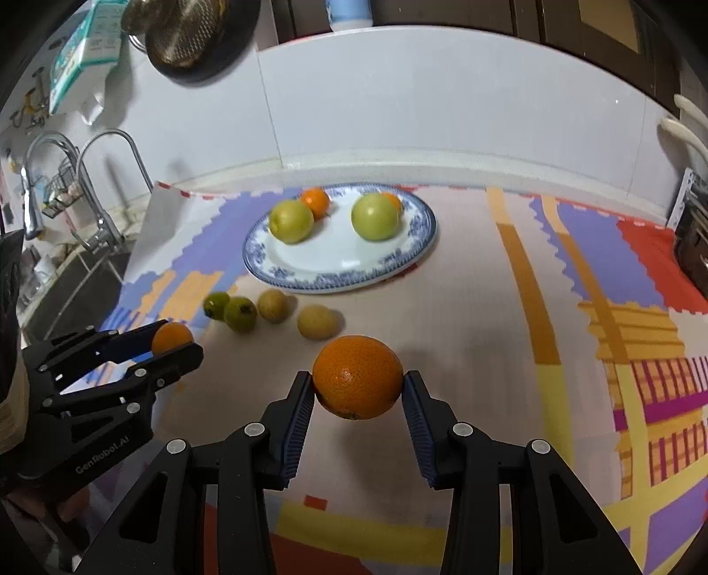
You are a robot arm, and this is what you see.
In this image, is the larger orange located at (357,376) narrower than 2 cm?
Nope.

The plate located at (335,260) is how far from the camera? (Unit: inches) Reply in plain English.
From where the picture was taken, the plate located at (335,260) is about 10.4 in away.

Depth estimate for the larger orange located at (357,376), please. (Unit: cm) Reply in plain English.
In camera coordinates, the larger orange located at (357,376) has a depth of 10.3 cm.

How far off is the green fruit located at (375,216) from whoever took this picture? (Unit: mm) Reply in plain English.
Seen from the camera, the green fruit located at (375,216) lies at a depth of 257 mm.

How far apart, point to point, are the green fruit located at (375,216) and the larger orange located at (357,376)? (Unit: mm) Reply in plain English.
In the real scene, the green fruit located at (375,216) and the larger orange located at (357,376) are separated by 192 mm, point to point.

